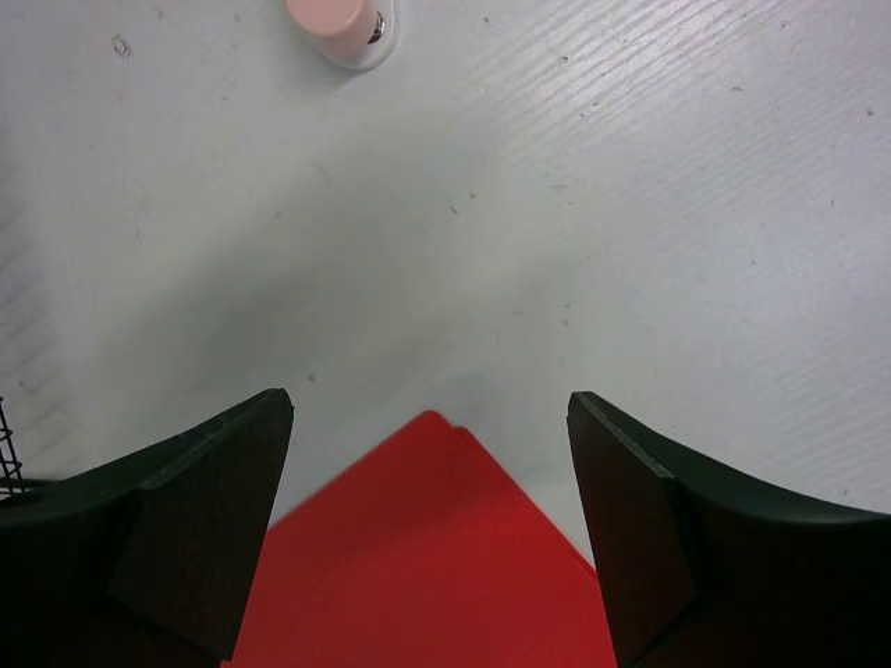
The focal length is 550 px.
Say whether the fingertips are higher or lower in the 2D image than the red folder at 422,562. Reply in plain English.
The fingertips are higher in the 2D image.
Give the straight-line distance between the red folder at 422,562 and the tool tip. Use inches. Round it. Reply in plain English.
The gap between the jaw tips and the red folder at 422,562 is about 5 in.
